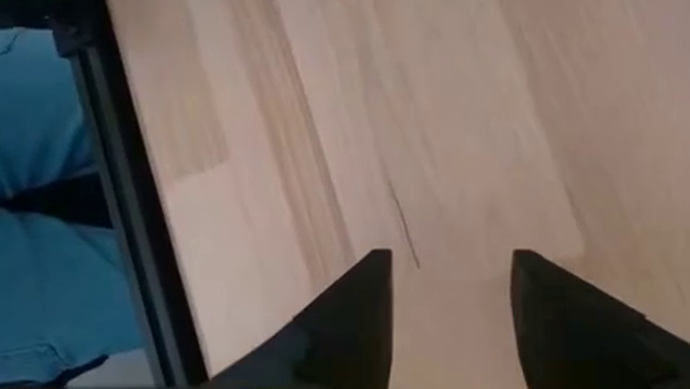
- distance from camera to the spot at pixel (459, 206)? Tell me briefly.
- Seen from the camera, the spot at pixel (459, 206) lies at a depth of 8.5 in.
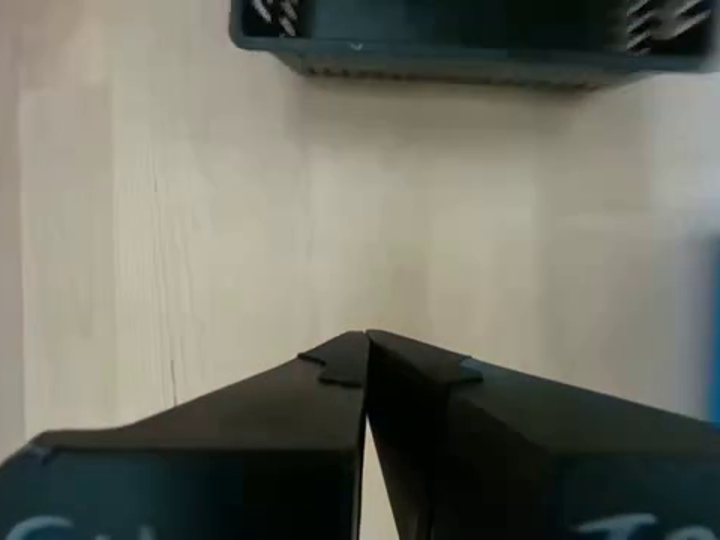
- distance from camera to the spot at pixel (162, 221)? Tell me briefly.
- Seen from the camera, the spot at pixel (162, 221) lies at a depth of 8.3 in.
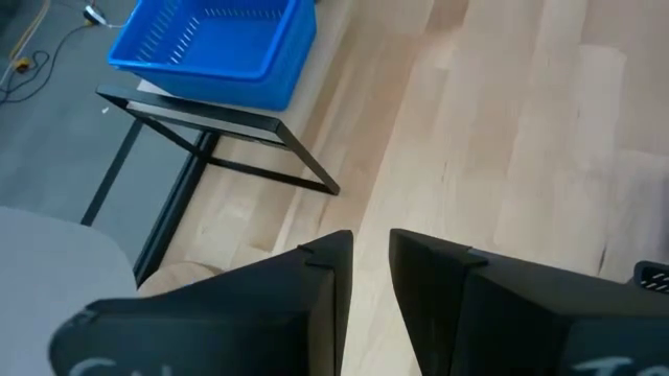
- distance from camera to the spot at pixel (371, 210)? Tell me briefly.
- Seen from the camera, the spot at pixel (371, 210) lies at a depth of 16.1 in.
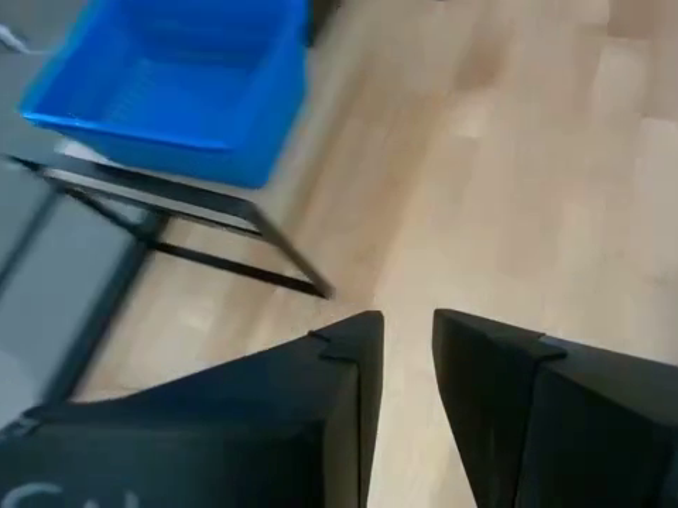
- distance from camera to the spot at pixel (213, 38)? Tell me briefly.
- Seen from the camera, the spot at pixel (213, 38) lies at a depth of 13.7 in.
